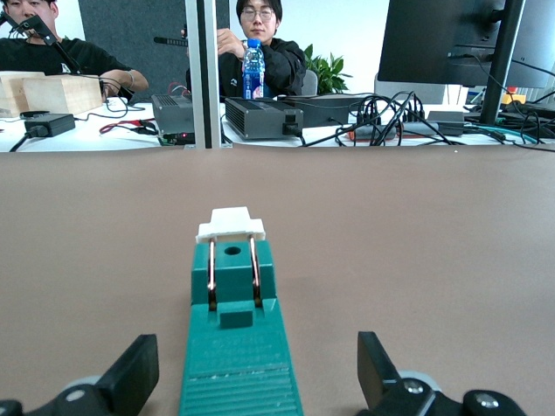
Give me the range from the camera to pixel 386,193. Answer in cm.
38.6
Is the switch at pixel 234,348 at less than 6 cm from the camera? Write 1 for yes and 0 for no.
0
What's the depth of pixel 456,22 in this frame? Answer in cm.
77.5
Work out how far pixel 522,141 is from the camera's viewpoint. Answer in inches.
27.2
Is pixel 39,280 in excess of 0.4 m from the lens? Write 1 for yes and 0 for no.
0
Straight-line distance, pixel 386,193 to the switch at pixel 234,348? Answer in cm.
29.9
